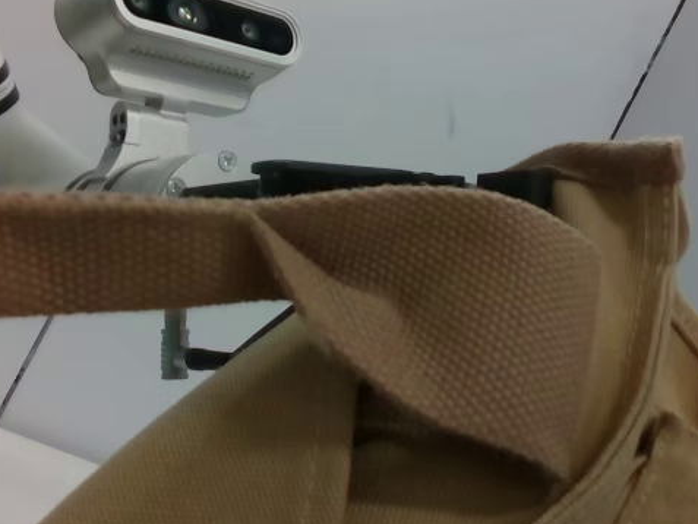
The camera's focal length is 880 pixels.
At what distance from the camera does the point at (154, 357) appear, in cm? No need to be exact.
Approx. 80 centimetres.
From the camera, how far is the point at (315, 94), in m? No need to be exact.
Approx. 0.80 metres.
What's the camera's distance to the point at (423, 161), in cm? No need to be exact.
Approx. 84 centimetres.
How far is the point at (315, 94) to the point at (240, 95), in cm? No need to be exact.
Approx. 43 centimetres.
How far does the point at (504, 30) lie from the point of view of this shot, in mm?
Approx. 833 millimetres.
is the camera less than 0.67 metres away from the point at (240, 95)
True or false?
True.
